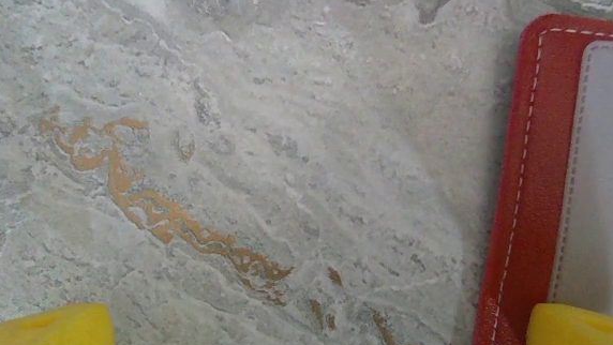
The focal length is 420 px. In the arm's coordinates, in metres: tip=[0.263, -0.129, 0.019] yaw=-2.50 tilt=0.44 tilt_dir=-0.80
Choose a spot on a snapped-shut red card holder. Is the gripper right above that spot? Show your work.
Snapped-shut red card holder: at (567, 243)
Spot straight below the gripper: (319, 317)
Gap right in the image ≈ 0.056 m
Gap up in the image ≈ 0.018 m
Image right, in the arm's axes = (cos(yaw), sin(yaw)) = (cos(-2.50), sin(-2.50)) = (-0.801, -0.598)
Image up, in the arm's axes = (-sin(yaw), cos(yaw)) = (0.598, -0.801)
Move = gap right · image right + gap up · image up = 0.056 · (-0.801, -0.598) + 0.018 · (0.598, -0.801) = (-0.034, -0.048) m
Target = tip + move = (0.263, -0.129) + (-0.034, -0.048) = (0.229, -0.177) m
Length of the move = √((-0.034)² + (-0.048)²) = 0.059 m
Lined up (within 0.02 m)? 0.059 ≥ 0.02, so no
